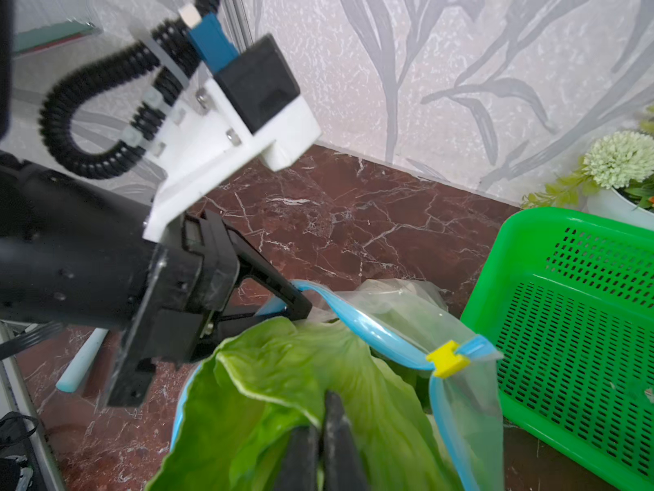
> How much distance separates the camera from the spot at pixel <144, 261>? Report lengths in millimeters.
That's 114 millimeters.
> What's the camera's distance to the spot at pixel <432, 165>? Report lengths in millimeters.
The depth is 597 millimeters.
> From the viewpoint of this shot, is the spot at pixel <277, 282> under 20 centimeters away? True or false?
True
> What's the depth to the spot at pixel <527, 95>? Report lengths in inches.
Maybe 16.9 inches.
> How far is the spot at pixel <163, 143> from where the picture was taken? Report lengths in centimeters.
Approximately 11.7 centimeters.
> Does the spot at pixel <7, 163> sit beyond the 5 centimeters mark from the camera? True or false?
True
